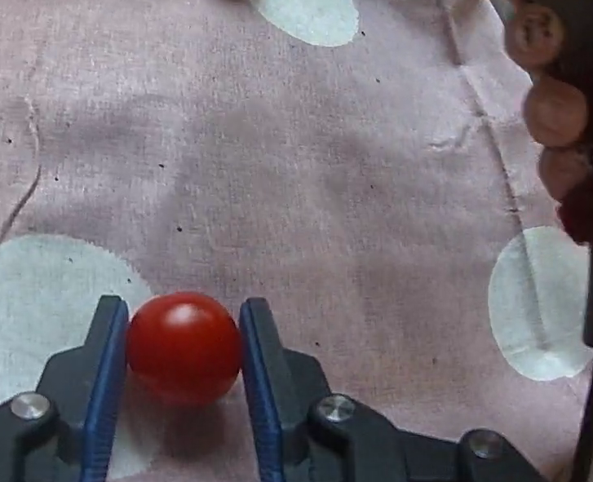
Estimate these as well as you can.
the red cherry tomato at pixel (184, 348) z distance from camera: 10.6 cm
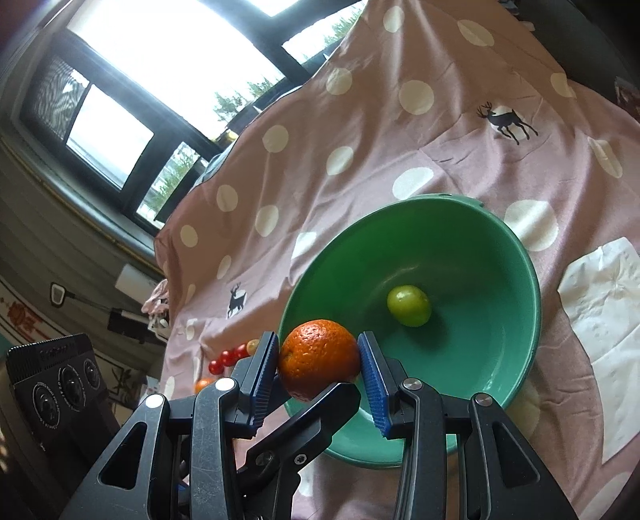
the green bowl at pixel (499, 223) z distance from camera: 12.7 cm
